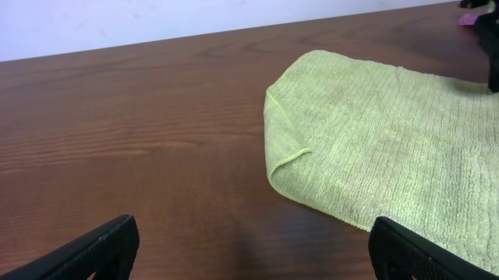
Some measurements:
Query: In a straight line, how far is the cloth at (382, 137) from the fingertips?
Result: 264 millimetres away.
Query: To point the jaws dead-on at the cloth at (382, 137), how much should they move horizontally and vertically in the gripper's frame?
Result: The gripper should go 157 millimetres to the right and 58 millimetres down.
